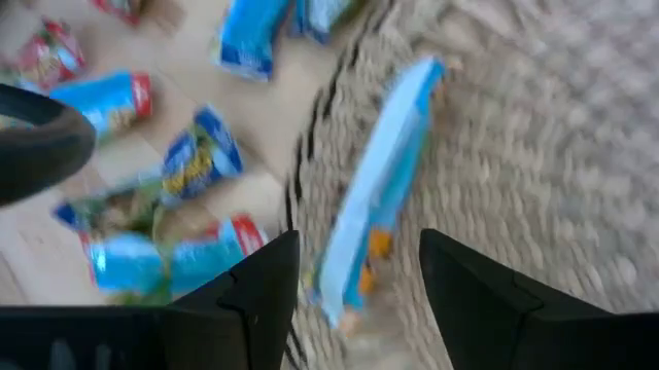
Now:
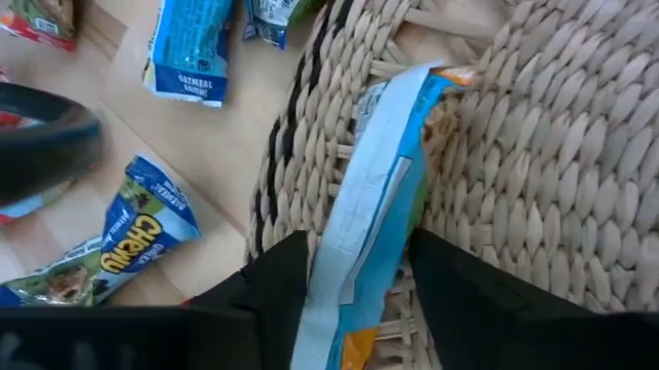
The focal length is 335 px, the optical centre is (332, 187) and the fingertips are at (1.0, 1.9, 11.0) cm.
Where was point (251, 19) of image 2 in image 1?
[302, 22]
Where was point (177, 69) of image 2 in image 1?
[239, 48]
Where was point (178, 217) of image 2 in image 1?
[226, 157]
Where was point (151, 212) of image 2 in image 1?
[207, 151]
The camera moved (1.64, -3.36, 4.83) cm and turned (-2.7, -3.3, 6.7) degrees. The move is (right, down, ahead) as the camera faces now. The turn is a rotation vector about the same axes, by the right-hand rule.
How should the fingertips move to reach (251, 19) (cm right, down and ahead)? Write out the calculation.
Match in image 1: (302, 22)
Lens distortion: small
Without the rotation = (302, 22) rotated by (2.7, 3.3, -6.7) degrees = (301, 6)
Parallax in x = 301 - 251 = 50 px
Pixels from centre = 301 - 332 = -31 px
Depth = (focal length × move right - pixels from centre × move ahead) / parallax = (335 × 1.64 - (-31) × 4.83) / 50 = (549.4 - (-149.73)) / 50 = 699.13 / 50 = 14.0 cm
Right of the camera = (x - centre x) × depth / focal length = (251 - 332) × 14.0 / 335 = -3.4 cm
Down from the camera = (y - centre y) × depth / focal length = (19 - 187) × 14.0 / 335 = -7.0 cm
Offset = (right, down, depth) - fingertips = (-3.4, -7.0, 14.0) - (1.0, 1.9, 11.0) = (-4.4, -8.9, 3.0) cm
Would the fingertips close on that exact spot? no
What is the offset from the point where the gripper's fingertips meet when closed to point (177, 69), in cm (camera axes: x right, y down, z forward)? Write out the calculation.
Match in image 1: (239, 48)
Lens distortion: small
Without the rotation = (239, 48) rotated by (2.7, 3.3, -6.7) degrees = (241, 42)
Parallax in x = 241 - 177 = 64 px
Pixels from centre = 241 - 332 = -91 px
Depth = (focal length × move right - pixels from centre × move ahead) / parallax = (335 × 1.64 - (-91) × 4.83) / 64 = (549.4 - (-439.53)) / 64 = 988.93 / 64 = 15.5 cm
Right of the camera = (x - centre x) × depth / focal length = (177 - 332) × 15.5 / 335 = -7.2 cm
Down from the camera = (y - centre y) × depth / focal length = (69 - 187) × 15.5 / 335 = -5.5 cm
Offset = (right, down, depth) - fingertips = (-7.2, -5.5, 15.5) - (1.0, 1.9, 11.0) = (-8.2, -7.4, 4.5) cm
Would the fingertips close on that exact spot? no
